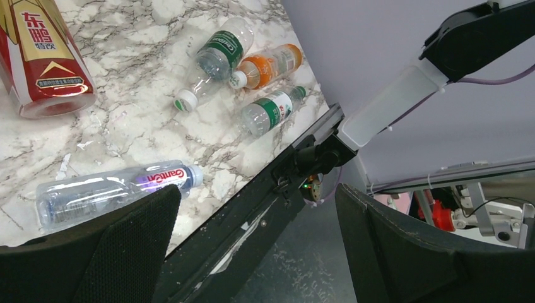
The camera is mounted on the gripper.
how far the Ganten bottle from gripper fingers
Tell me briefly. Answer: The Ganten bottle lies roughly 240 mm from the fingertips.
